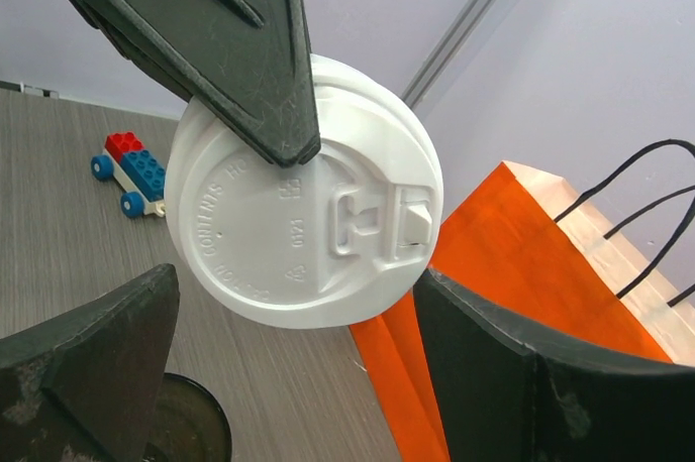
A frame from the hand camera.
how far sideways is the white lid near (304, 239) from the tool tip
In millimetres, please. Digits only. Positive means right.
3
